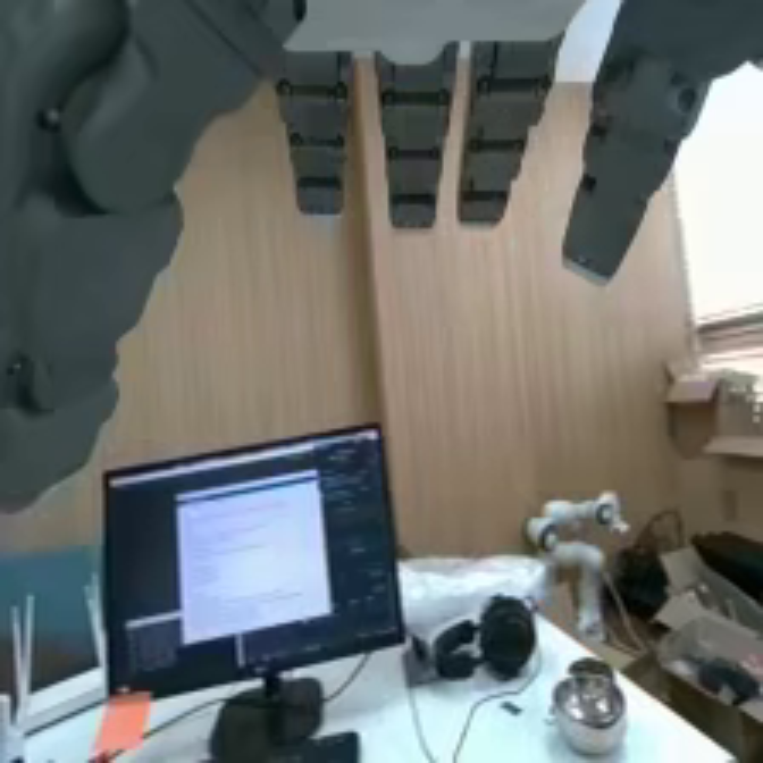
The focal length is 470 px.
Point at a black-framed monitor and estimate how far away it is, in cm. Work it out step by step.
Position in the image: (281, 556)
Endpoints: (108, 585), (392, 559)
Apparent span = sqrt((392 - 108)^2 + (585 - 559)^2) = 285 px
Real span: about 53.2 cm
Depth = focal length * real span / apparent span = 470 * 53.2 / 285 = 87.7 cm
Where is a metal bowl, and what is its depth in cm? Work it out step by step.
Position in the image: (590, 710)
Endpoints: (556, 715), (625, 715)
Apparent span = 625 - 556 = 69 px
Real span: about 10.3 cm
Depth = focal length * real span / apparent span = 470 * 10.3 / 69 = 70.2 cm
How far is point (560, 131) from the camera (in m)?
3.102
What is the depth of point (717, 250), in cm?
296.7
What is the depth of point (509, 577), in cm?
108.6
